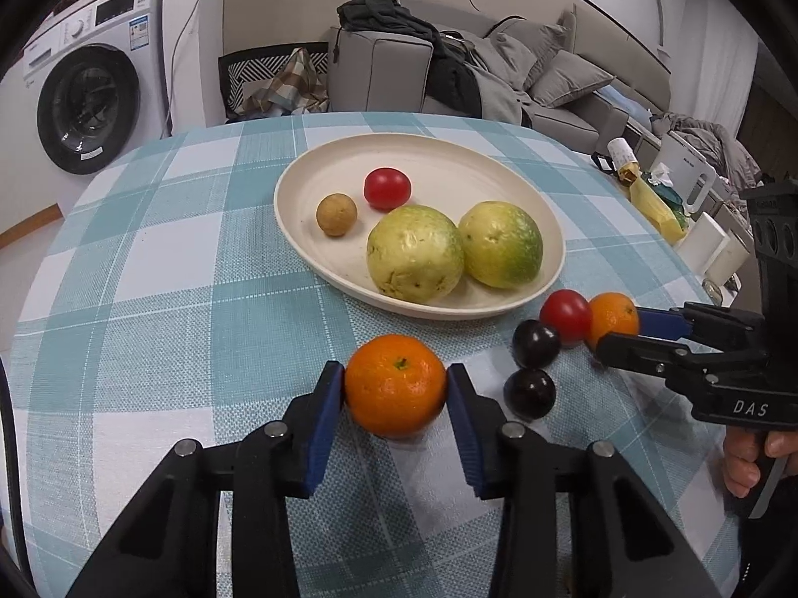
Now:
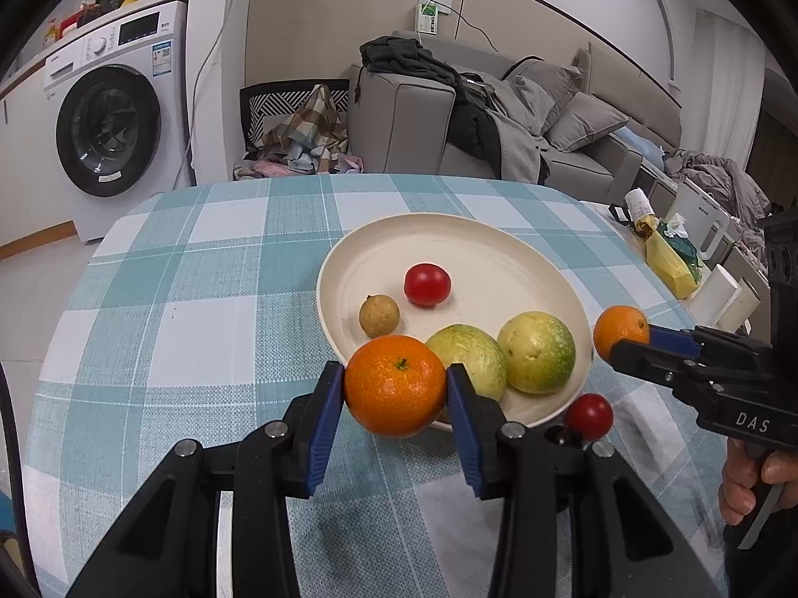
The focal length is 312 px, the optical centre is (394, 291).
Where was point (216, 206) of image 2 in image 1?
[190, 149]
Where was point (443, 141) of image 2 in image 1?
[422, 94]
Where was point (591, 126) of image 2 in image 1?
[575, 83]
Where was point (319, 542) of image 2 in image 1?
hidden
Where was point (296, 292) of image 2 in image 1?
[260, 205]
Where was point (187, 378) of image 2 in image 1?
[150, 289]
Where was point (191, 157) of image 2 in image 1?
[171, 125]
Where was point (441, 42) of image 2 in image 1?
[421, 3]
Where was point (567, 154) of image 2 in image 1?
[550, 109]
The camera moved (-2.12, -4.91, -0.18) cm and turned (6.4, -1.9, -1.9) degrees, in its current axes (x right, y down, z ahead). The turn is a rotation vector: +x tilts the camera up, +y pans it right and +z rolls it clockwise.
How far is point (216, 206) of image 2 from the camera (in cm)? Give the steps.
Match in image 1: (190, 149)
Lens distortion: too large to triangulate
Depth by eye ~ 32.9 cm
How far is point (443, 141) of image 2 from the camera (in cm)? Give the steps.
Match in image 1: (422, 94)
Lens distortion: too large to triangulate
Depth by eye ~ 96.7 cm
